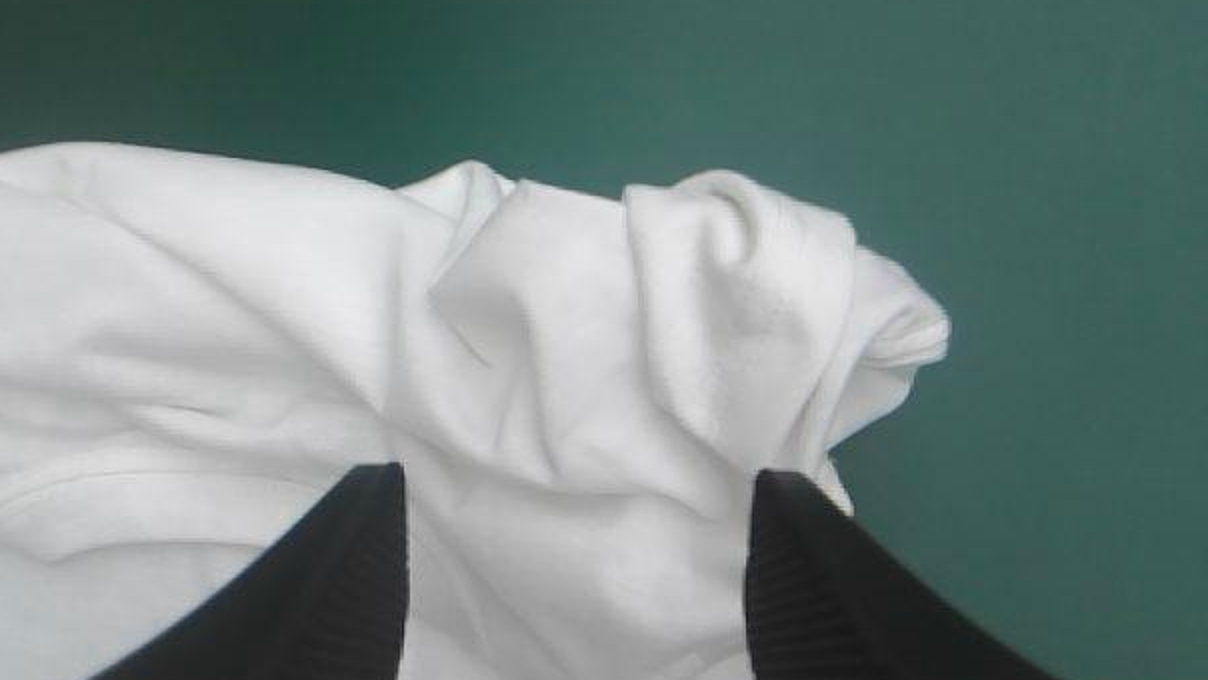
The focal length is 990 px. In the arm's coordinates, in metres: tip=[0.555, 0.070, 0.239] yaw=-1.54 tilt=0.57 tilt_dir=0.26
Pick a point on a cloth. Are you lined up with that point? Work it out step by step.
Cloth: at (175, 339)
Where the gripper would land: (646, 498)
Gap right in the image ~ -0.122 m
Gap up in the image ~ 0.041 m
Image right, in the arm's axes = (cos(yaw), sin(yaw)) = (cos(-1.54), sin(-1.54)) = (0.031, -1.000)
Image up, in the arm's axes = (-sin(yaw), cos(yaw)) = (1.000, 0.031)
Move = gap right * image right + gap up * image up = -0.122 * (0.031, -1.000) + 0.041 * (1.000, 0.031) = (0.037, 0.123) m
New position = tip + move = (0.555, 0.070) + (0.037, 0.123) = (0.592, 0.193) m
Distance to move = sqrt(0.037**2 + 0.123**2) = 0.128 m
Lined up (within 0.02 m)? 0.128 >= 0.02, so no
